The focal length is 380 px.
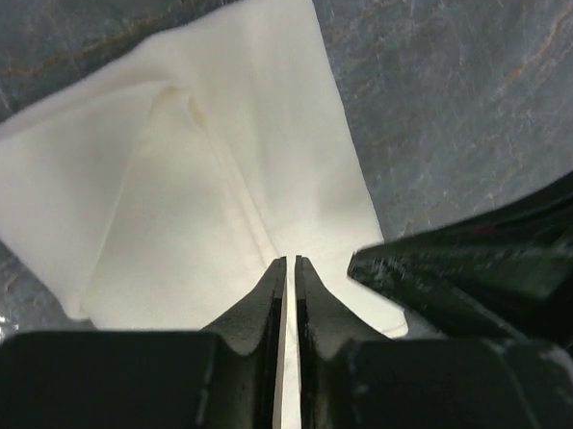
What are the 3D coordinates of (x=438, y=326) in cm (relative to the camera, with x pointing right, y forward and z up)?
(6.5, 15.8, -4.8)

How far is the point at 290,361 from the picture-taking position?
0.246 m

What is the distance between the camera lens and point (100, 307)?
0.160 metres

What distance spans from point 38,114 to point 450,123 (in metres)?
0.252

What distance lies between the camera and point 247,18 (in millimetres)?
167

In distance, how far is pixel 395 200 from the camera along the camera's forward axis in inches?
10.48

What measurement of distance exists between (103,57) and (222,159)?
6.1cm

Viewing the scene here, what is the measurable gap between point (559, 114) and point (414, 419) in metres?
0.443

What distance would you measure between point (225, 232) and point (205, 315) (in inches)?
1.69

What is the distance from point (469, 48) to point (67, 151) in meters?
0.258

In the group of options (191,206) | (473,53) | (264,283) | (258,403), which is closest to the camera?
(258,403)

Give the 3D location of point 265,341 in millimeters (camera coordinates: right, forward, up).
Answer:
(-4, 76, -26)

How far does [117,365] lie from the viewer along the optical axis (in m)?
0.033

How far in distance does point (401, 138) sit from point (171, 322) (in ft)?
0.590

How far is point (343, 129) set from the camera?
0.219 meters

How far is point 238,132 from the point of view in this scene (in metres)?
0.178

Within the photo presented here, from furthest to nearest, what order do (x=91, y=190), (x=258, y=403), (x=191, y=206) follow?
(x=191, y=206) → (x=91, y=190) → (x=258, y=403)

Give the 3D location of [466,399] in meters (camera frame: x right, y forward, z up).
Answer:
(0.015, 0.030, -0.015)

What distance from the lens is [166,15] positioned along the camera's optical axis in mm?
150

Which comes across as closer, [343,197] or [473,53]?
[343,197]

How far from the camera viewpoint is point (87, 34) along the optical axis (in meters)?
0.138

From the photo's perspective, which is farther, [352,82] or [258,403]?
[352,82]
